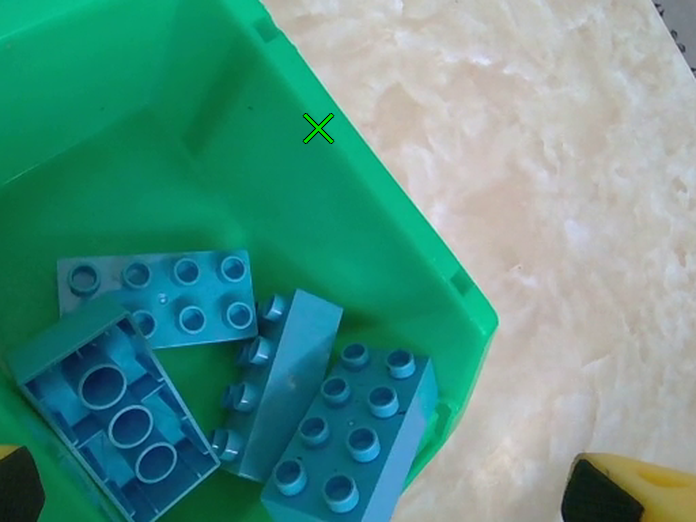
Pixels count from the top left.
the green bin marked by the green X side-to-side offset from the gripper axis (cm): 0.5 to the right
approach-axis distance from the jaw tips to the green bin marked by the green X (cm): 8.1
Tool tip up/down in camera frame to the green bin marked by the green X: up
